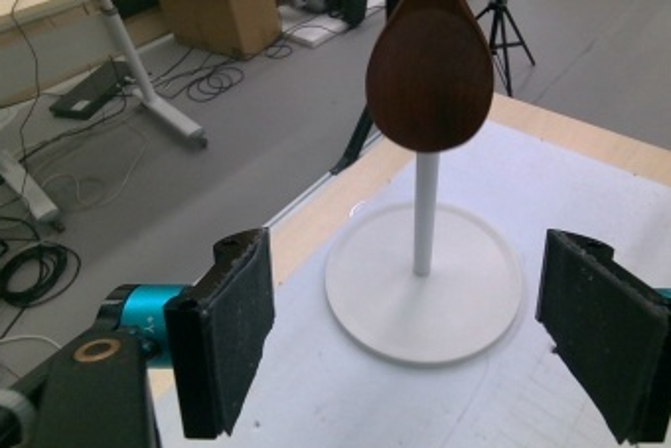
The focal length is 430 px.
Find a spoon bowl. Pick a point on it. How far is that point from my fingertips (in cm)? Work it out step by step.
Where the fingertips would meet: pixel (401, 265), depth ≈ 11.4 cm
Spoon bowl: pixel (429, 83), depth ≈ 24.3 cm
Ahead = object depth - fingertip depth = 24.3 - 11.4 = 12.9 cm
Right of the fingertips ≈ 2.7 cm
Down from the fingertips ≈ -9.4 cm
Distance = √(ahead² + right² + down²) = √(12.9² + 2.7² + (-9.4)²) = 16.2 cm
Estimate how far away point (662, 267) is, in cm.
46.0
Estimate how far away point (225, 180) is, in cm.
153.5
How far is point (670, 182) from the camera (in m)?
0.56
